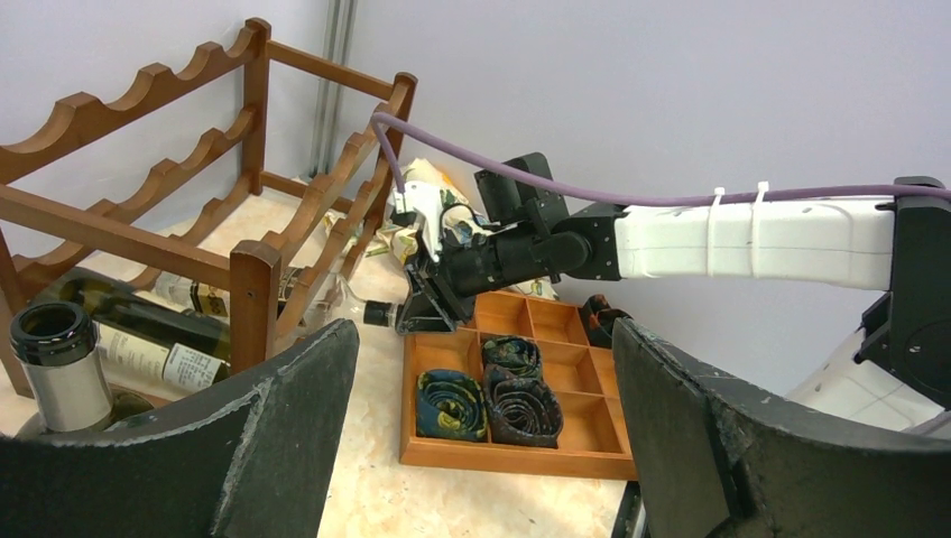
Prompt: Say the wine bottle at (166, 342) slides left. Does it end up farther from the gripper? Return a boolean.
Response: True

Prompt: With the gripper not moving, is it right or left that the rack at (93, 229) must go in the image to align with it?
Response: right

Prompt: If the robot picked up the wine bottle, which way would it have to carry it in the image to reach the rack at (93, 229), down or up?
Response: up

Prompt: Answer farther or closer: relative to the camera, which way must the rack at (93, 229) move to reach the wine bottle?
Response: farther

